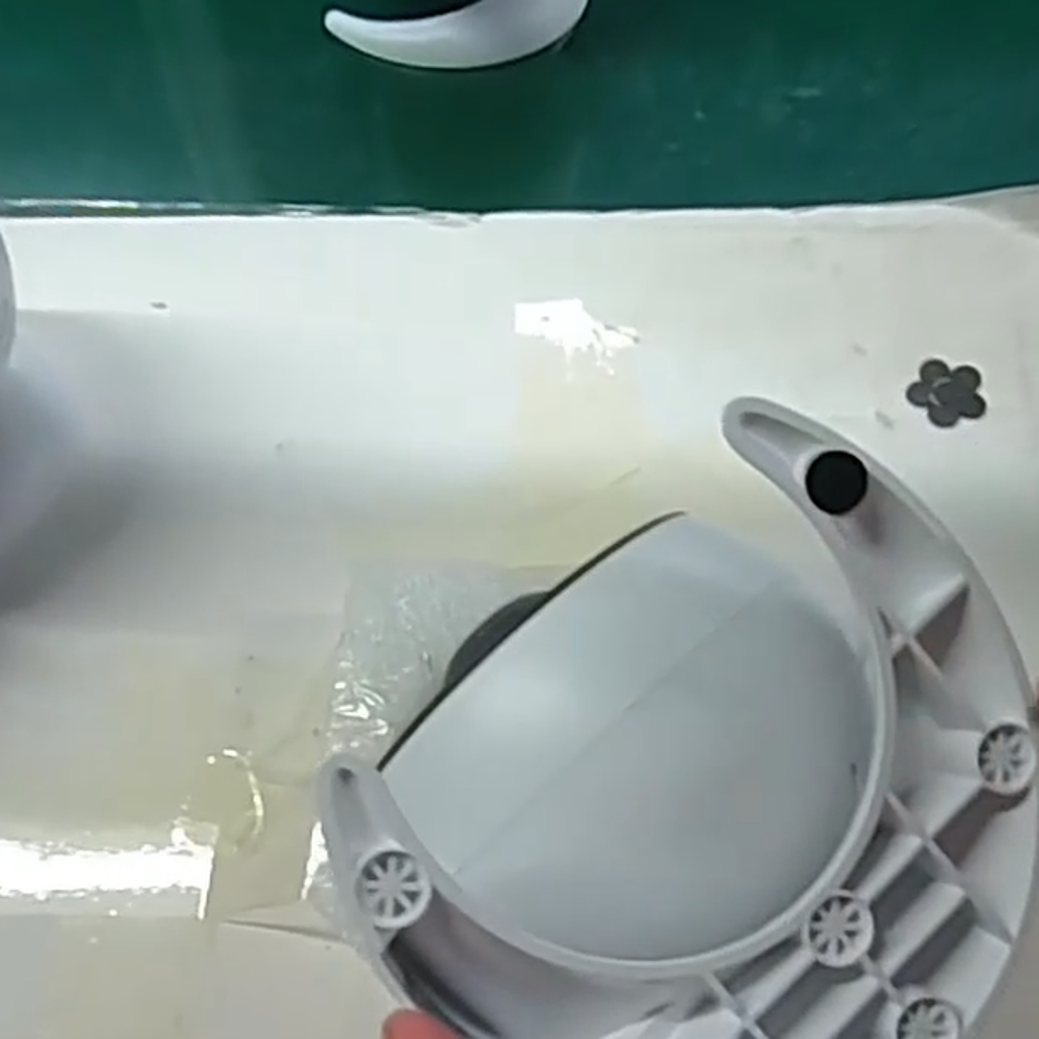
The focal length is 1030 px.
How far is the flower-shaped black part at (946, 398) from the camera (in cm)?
35.9
